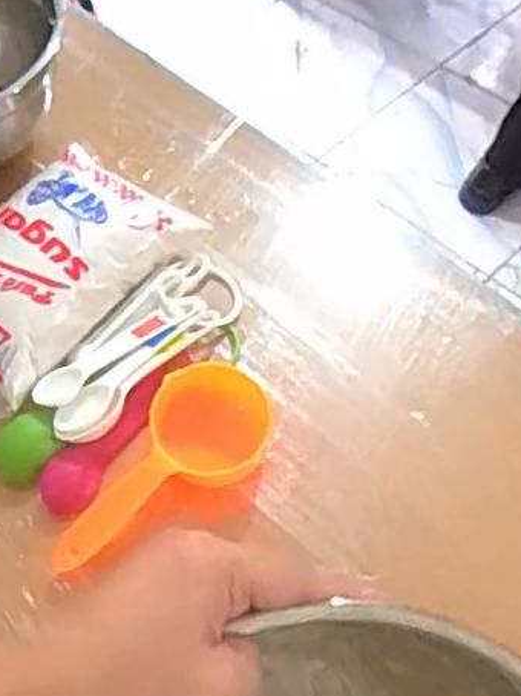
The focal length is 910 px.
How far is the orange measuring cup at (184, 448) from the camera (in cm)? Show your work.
Edge pixels: (213, 361), (68, 578)
True size ~ 16.5 cm
Size in pixels = sqrt((213 - 68)**2 + (578 - 361)**2) = 261 px
Depth = focal length * true size / size in pixels = 910 * 16.5 / 261 = 57.5 cm
